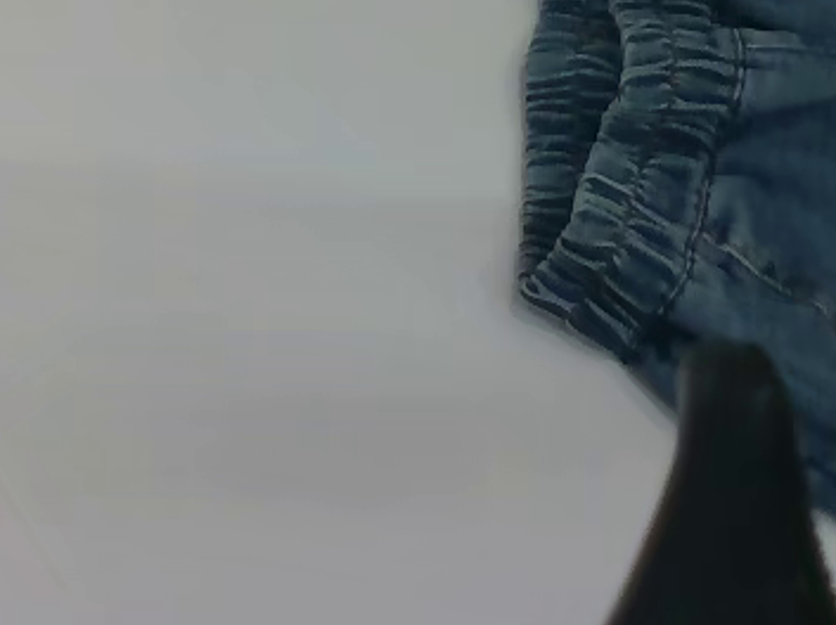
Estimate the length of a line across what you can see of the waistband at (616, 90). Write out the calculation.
Actual span ≈ 7.6 cm
Edge pixels: (527, 82), (737, 101)
Span in the image = √((737 − 527)² + (101 − 82)²) = 211 px
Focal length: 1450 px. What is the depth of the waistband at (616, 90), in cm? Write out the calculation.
Depth = focal length × actual span ÷ span in the image = 1450 × 7.6 ÷ 211 = 52.2 cm
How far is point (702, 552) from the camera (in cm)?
9.1
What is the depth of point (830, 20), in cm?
55.3
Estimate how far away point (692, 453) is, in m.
0.105
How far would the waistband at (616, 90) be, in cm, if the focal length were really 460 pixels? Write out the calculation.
Depth = focal length × actual span ÷ span in the image = 460 × 7.6 ÷ 211 = 16.6 cm
